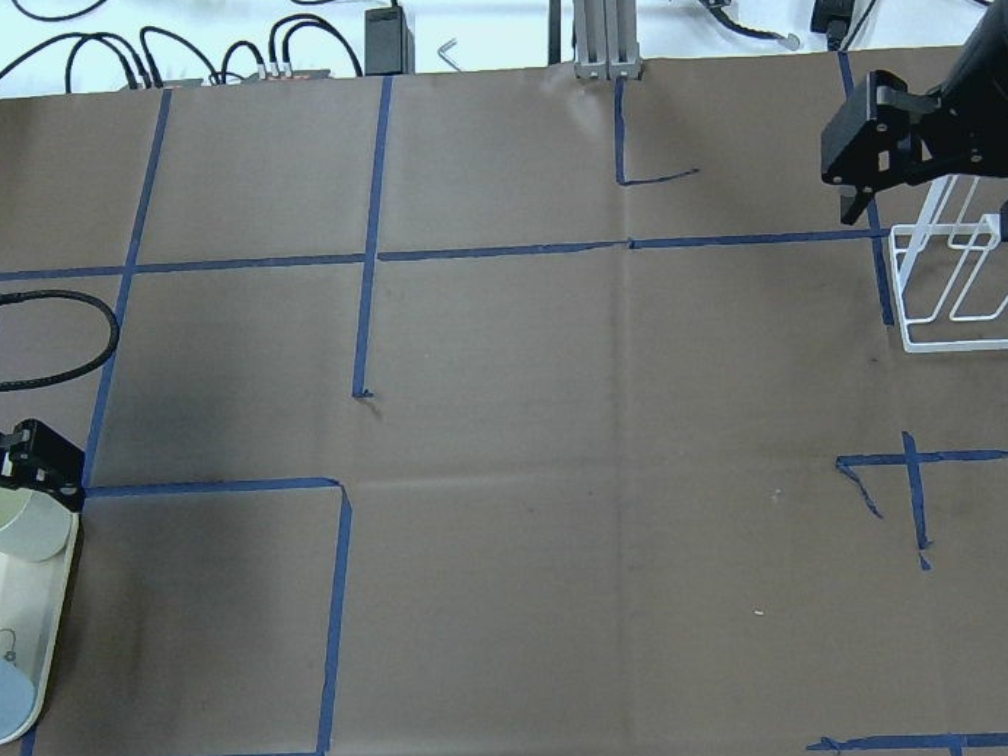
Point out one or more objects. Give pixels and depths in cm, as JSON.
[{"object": "black power adapter", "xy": [391, 45], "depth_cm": 119.4}, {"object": "aluminium frame post", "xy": [606, 9], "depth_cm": 99.1}]
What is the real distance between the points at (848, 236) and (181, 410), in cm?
64.7
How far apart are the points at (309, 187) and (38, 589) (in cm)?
46.5
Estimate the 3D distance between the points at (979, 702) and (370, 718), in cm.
47.6
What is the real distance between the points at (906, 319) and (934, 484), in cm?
16.1
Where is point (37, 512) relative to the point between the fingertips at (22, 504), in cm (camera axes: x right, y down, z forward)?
-0.3, 0.6, 2.5
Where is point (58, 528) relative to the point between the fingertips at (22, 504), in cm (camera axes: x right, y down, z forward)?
0.0, 2.1, 5.4
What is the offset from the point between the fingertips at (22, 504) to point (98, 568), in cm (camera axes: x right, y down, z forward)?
2.6, 5.6, 6.8
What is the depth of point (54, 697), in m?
0.83
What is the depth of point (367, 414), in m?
0.92
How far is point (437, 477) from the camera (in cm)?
89.5
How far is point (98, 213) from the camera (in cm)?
103.9
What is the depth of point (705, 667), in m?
0.81
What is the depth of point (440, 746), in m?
0.80
